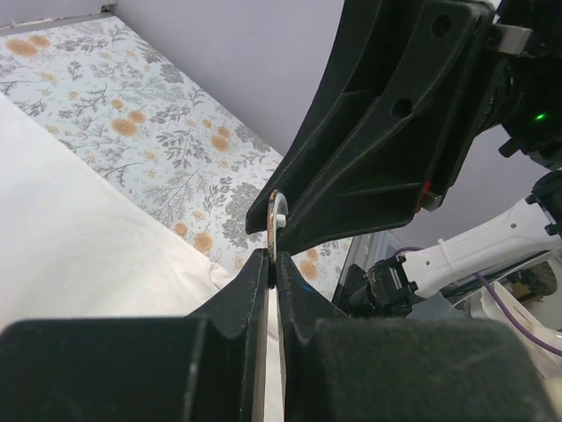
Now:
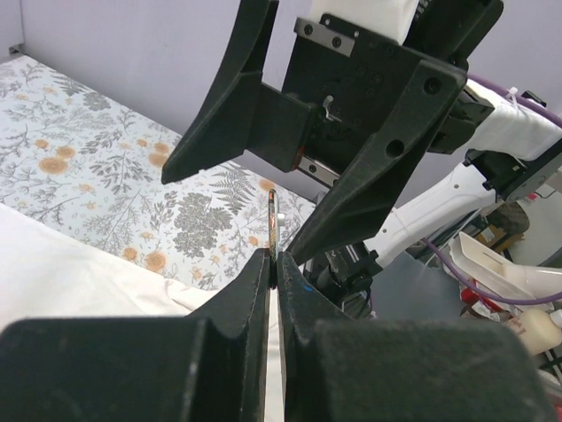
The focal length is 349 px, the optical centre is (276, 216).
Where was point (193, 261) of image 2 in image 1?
[237, 251]
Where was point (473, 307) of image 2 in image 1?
hidden
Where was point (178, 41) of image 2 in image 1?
[265, 32]
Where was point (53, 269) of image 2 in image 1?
[110, 227]
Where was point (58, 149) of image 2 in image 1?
[131, 112]
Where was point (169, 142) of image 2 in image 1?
[232, 128]
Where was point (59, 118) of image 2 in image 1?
[136, 82]
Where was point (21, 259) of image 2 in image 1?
[83, 211]
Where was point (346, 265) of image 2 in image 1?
[383, 291]
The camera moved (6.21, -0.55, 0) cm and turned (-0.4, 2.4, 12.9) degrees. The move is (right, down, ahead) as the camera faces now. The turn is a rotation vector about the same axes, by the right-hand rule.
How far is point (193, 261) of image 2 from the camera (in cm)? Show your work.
In image 1: (237, 251)
Lens distortion: small
With the camera's turn undone = (237, 251) rotated by (0.4, -2.4, -12.9) degrees = (231, 258)
Parallax in x = 231 − 193 = 38 px
Pixels from centre = 231 − 276 = -45 px
Depth = (focal length × move right − pixels from centre × move ahead) ÷ parallax = (349 × 6.21 − (-45) × 0) ÷ 38 = (2167.29 − 0) ÷ 38 = 2167.29 ÷ 38 = 57.0 cm
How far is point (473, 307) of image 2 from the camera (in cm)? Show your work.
In image 1: hidden, so can't triangulate
Depth ≈ 76.1 cm
